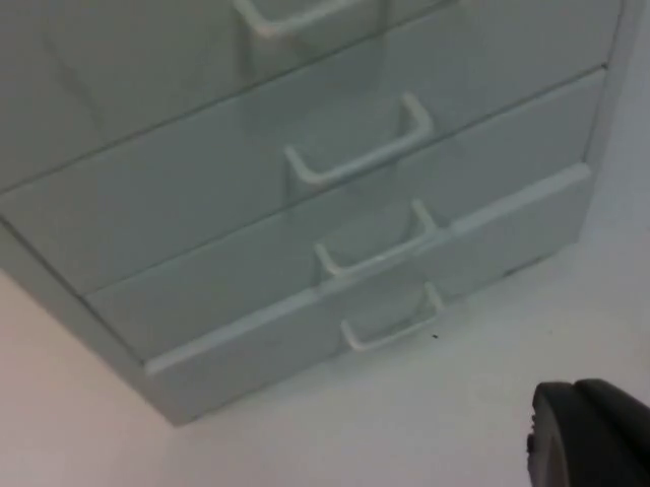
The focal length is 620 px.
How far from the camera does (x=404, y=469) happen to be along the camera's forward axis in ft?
1.365

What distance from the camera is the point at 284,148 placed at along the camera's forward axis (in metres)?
0.292

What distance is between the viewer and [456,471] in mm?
411

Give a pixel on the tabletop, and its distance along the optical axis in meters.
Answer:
(305,436), 0.437 meters

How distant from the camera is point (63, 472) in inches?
17.65

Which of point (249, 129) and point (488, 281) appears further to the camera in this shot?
point (488, 281)

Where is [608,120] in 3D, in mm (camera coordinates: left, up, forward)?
(-175, 84, 394)

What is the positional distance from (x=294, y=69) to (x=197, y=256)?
114 mm

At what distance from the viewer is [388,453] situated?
1.387ft

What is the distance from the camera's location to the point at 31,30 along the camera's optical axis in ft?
0.685

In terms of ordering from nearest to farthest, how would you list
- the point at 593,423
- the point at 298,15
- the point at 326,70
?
the point at 593,423, the point at 298,15, the point at 326,70

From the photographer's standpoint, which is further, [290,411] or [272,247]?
[290,411]

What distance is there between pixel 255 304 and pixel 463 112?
0.166 metres

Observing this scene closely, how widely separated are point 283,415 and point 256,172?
0.216 metres

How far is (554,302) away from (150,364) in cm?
29.3

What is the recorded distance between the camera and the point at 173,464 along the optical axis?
1.445ft

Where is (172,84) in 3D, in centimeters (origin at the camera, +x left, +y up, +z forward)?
(6.1, 6.6, 24.5)

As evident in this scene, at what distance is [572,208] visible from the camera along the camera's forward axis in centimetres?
44.0
